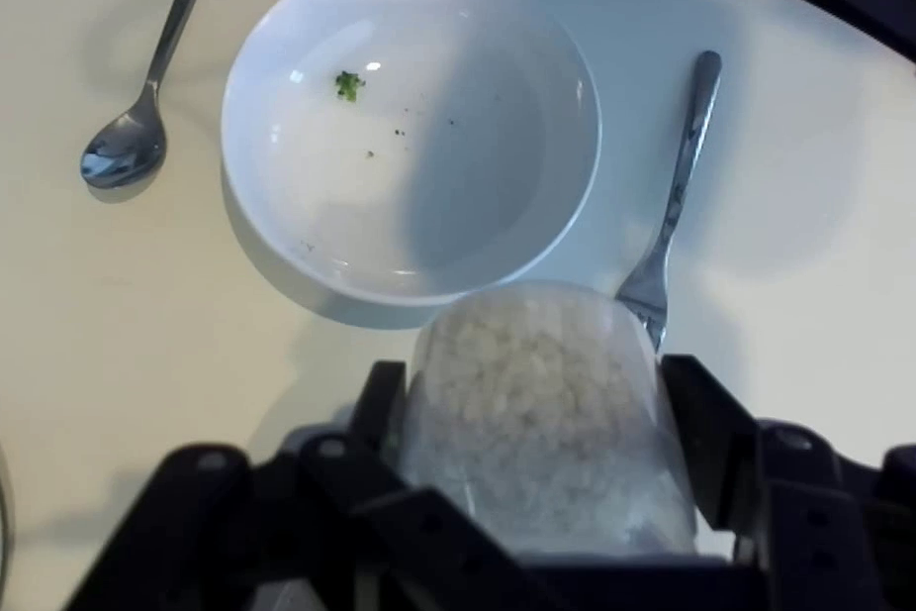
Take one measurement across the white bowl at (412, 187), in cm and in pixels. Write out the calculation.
Real size ≈ 17.8 cm
Edge pixels: (222, 132), (599, 132)
Size in the image = 599 − 222 = 377 px
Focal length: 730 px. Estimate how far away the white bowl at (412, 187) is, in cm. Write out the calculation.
Distance from the camera = focal length × real size ÷ size in the image = 730 × 17.8 ÷ 377 = 34.5 cm
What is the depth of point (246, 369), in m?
0.370
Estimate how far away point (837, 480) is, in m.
0.111
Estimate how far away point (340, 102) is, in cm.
39.1
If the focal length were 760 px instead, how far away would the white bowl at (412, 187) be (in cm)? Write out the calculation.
Distance from the camera = focal length × real size ÷ size in the image = 760 × 17.8 ÷ 377 = 35.9 cm
